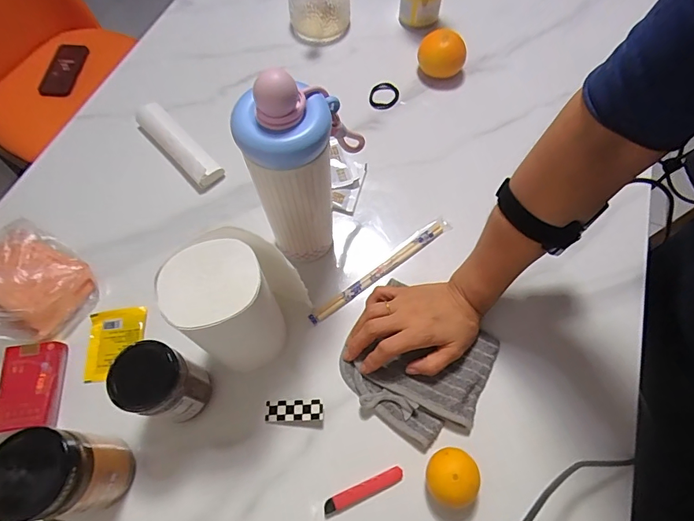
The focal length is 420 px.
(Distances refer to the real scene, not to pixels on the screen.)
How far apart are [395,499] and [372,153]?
41.4 centimetres

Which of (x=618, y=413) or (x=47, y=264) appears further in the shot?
(x=47, y=264)

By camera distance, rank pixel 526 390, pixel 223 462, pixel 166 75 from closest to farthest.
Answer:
1. pixel 223 462
2. pixel 526 390
3. pixel 166 75

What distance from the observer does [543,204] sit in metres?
0.344

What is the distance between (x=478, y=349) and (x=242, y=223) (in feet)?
1.066

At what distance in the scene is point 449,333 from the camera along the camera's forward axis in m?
0.427

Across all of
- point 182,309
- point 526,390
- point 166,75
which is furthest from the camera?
point 166,75

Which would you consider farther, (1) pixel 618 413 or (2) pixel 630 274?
(2) pixel 630 274

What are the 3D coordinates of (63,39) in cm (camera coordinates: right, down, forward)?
(-76.7, -59.8, 113.7)

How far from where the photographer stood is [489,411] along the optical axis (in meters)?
0.450

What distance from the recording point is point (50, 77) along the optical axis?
3.607 ft

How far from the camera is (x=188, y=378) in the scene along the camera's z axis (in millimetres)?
381

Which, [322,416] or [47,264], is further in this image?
[47,264]

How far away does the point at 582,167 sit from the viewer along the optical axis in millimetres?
313

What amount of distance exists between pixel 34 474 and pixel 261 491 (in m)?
0.206

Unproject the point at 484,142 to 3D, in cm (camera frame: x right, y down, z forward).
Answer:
(19.5, -16.6, 59.3)

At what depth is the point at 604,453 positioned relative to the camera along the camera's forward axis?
41.5cm

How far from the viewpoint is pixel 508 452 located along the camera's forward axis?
1.413 feet

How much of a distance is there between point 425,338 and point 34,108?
3.970ft

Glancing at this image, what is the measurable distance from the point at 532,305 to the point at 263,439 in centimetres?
32.8

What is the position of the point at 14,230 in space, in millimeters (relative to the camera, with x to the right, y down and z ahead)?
(-390, -35, 492)

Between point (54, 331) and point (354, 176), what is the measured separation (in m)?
0.396

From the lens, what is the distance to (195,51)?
75.1cm
